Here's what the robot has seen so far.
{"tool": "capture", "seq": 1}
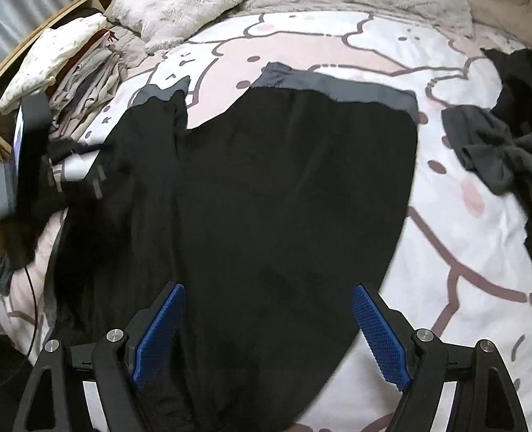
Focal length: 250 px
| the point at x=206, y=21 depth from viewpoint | 50.9 cm. |
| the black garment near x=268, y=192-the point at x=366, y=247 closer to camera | The point at x=366, y=247. |
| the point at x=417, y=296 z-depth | 16.3 cm. |
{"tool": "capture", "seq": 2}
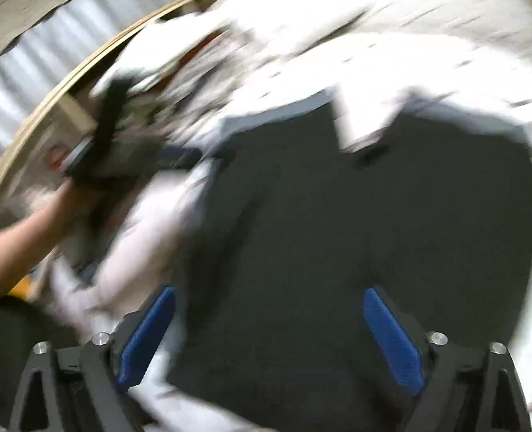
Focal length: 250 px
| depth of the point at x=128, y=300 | 30.3 cm. |
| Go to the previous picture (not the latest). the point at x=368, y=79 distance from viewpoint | 29.6 cm. |
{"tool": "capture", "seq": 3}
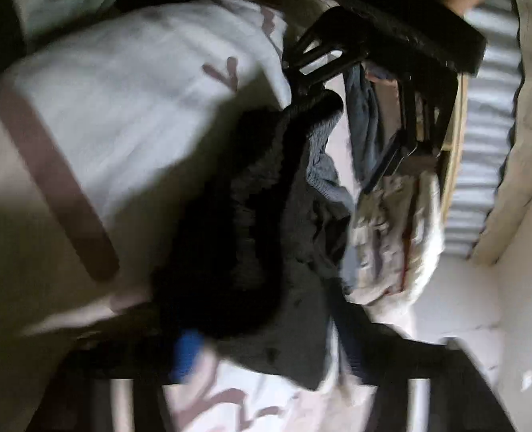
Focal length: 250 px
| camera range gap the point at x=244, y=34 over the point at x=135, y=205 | 3.6 cm. |
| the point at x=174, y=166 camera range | 8.7 cm. |
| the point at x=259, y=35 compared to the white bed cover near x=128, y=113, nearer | The white bed cover near x=128, y=113. |
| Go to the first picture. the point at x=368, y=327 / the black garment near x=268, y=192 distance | 17.2 cm. |
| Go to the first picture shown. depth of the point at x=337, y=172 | 23.3 cm. |
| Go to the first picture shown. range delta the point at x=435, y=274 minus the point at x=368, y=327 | 7.8 cm. |
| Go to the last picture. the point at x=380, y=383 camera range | 6.1 cm. |
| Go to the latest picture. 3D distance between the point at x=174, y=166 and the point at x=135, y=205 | 2.2 cm. |
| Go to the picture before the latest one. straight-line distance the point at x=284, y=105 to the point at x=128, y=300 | 43.6 cm. |
